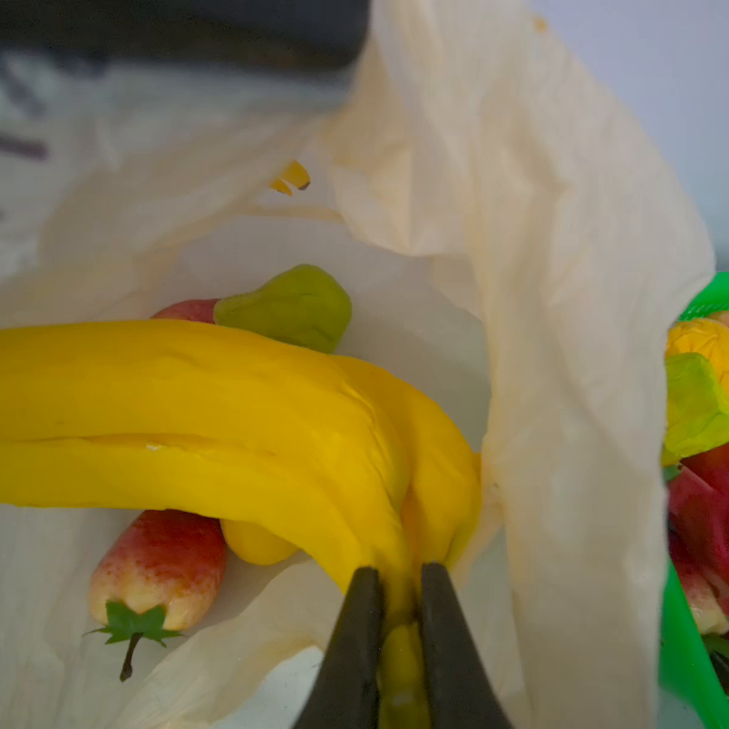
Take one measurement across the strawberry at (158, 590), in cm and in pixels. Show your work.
True size ≈ 5.6 cm
Endpoints: (113, 544), (193, 625)
Apparent size = sqrt((193 - 113)^2 + (625 - 544)^2) = 114 px
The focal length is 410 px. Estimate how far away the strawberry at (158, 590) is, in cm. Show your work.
Distance from the camera = focal length * true size / apparent size = 410 * 5.6 / 114 = 20.1 cm
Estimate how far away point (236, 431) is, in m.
0.132
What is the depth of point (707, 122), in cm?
38.0
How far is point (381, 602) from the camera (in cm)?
8.5
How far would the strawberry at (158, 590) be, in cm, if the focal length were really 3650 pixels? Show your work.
Distance from the camera = focal length * true size / apparent size = 3650 * 5.6 / 114 = 179.3 cm
